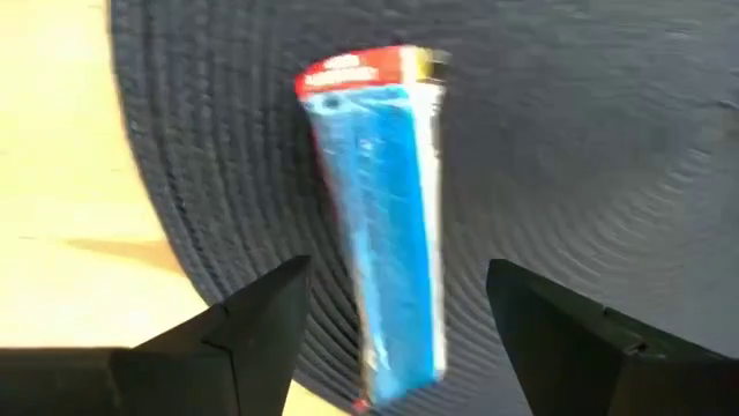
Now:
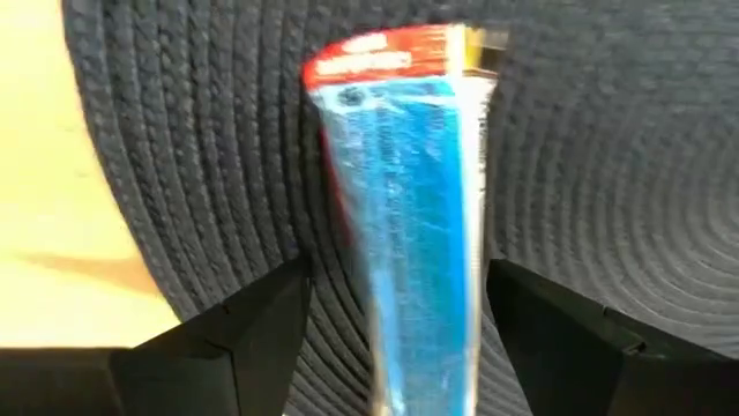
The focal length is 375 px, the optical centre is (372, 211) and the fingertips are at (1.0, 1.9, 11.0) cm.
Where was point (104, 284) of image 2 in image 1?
[134, 264]
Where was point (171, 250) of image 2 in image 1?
[191, 231]
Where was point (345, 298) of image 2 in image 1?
[335, 266]
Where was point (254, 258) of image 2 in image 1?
[260, 236]
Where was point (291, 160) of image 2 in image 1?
[288, 152]
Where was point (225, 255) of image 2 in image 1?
[236, 234]
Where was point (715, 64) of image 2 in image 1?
[615, 68]
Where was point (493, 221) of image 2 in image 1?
[448, 193]
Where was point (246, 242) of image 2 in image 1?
[253, 222]
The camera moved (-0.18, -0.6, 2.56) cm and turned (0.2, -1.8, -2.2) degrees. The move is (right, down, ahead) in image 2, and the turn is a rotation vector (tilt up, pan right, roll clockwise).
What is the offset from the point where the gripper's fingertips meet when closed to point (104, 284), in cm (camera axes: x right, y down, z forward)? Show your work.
Same point in image 1: (134, 264)
Lens distortion: small
With the camera's turn undone = (134, 264) rotated by (-0.2, 1.8, 2.2) degrees = (148, 256)
Disparity in x = 148 - 104 = 44 px
Pixels from centre = 148 - 372 = -224 px
Depth = (focal length × move right - pixels from centre × move ahead) / disparity = (375 × (-0.18) - (-224) × 2.56) / 44 = (-67.5 - (-573.44)) / 44 = 505.94 / 44 = 11.5 cm
Right of the camera = (x - centre x) × depth / focal length = (104 - 372) × 11.5 / 375 = -8.2 cm
Down from the camera = (y - centre y) × depth / focal length = (284 - 211) × 11.5 / 375 = 2.2 cm
Offset = (right, down, depth) - fingertips = (-8.2, 2.2, 11.5) - (1.0, 1.9, 11.0) = (-9.2, 0.3, 0.5) cm
Between the fingers? no
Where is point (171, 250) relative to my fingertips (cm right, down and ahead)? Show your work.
Same point in image 1: (191, 231)
Lens distortion: small
With the camera's turn undone = (191, 231) rotated by (-0.2, 1.8, 2.2) degrees = (205, 225)
Disparity in x = 205 - 171 = 34 px
Pixels from centre = 205 - 372 = -167 px
Depth = (focal length × move right - pixels from centre × move ahead) / disparity = (375 × (-0.18) - (-167) × 2.56) / 34 = (-67.5 - (-427.52)) / 34 = 360.02 / 34 = 10.6 cm
Right of the camera = (x - centre x) × depth / focal length = (171 - 372) × 10.6 / 375 = -5.7 cm
Down from the camera = (y - centre y) × depth / focal length = (250 - 211) × 10.6 / 375 = 1.1 cm
Offset = (right, down, depth) - fingertips = (-5.7, 1.1, 10.6) - (1.0, 1.9, 11.0) = (-6.7, -0.8, -0.4) cm
Between the fingers? no
